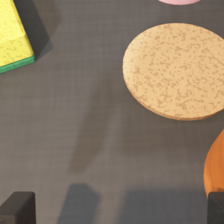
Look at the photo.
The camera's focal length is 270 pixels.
> Does the hand have to go higher or lower in its camera image to point at the coaster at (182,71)?
It's up.
> With 0.2 metres more along my pointing direction, would I still be short of the coaster?
No.
> The coaster, left of the hand or right of it?
My answer: right.
